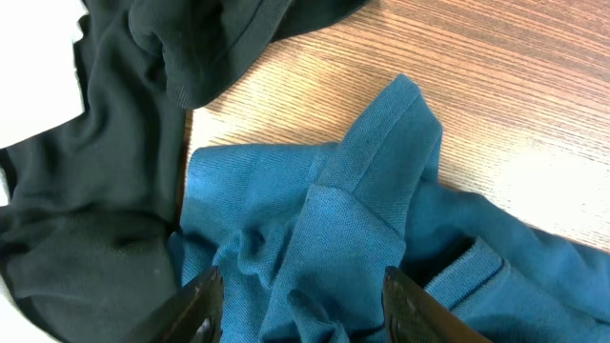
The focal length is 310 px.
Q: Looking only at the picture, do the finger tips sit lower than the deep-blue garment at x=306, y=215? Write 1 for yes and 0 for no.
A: 1.
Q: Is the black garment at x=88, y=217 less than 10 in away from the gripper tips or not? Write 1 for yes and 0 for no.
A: 1
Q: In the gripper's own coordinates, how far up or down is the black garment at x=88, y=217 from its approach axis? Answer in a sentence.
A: The up/down offset of the black garment at x=88, y=217 from the tool axis, in the tool frame, is 1.0 in down.
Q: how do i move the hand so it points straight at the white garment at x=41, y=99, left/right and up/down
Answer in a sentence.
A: The offset is 5.6 in left and 1.4 in up.
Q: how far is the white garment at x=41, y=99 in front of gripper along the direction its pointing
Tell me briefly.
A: 3.7 in ahead.
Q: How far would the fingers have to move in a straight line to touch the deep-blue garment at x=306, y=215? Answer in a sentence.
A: That's about 2.1 in.
